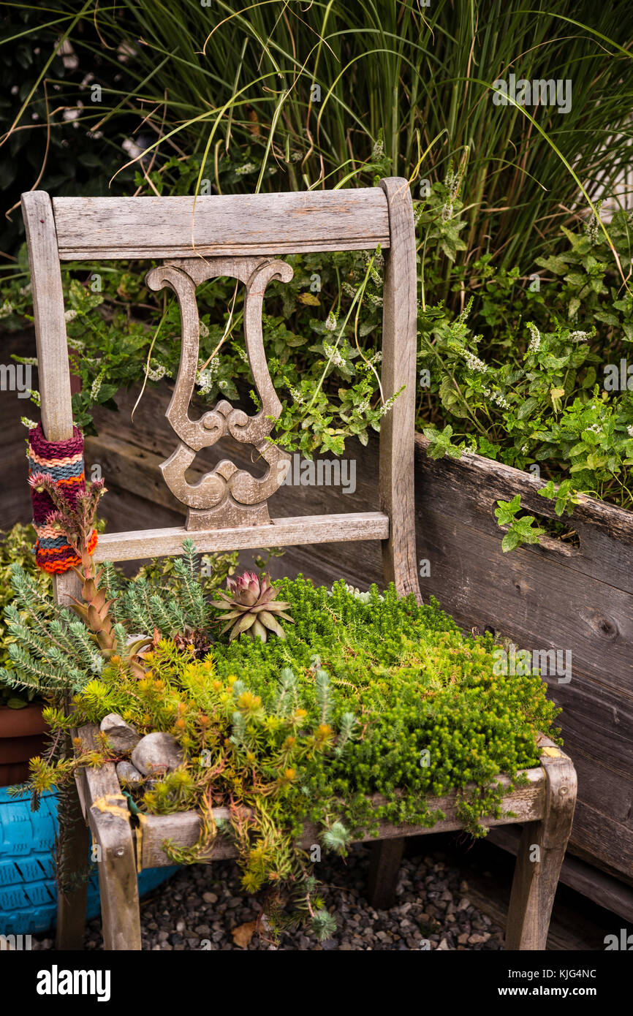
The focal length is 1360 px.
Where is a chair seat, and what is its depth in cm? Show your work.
Position in the image: (187, 823)
Edges: (85, 815), (544, 802)
Size in the image = √((544 − 85)² + (815 − 802)²) = 459 px
Real size ≈ 44.3 cm
Depth = focal length × real size / size in the image = 1360 × 44.3 / 459 = 131.3 cm
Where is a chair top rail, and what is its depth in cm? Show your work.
Position in the image: (221, 224)
Edges: (56, 229), (388, 218)
Size in the image = √((388 − 56)² + (229 − 218)²) = 332 px
Real size ≈ 37.2 cm
Depth = focal length × real size / size in the image = 1360 × 37.2 / 332 = 152.4 cm
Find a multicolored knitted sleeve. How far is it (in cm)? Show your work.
Position in the image: (43, 505)
Edges: (41, 424), (58, 573)
Size in the image = √((58 − 41)² + (573 − 424)²) = 150 px
Real size ≈ 16.7 cm
Depth = focal length × real size / size in the image = 1360 × 16.7 / 150 = 151.4 cm
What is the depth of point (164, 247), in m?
1.509
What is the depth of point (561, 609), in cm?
159.0
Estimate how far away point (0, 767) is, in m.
1.737
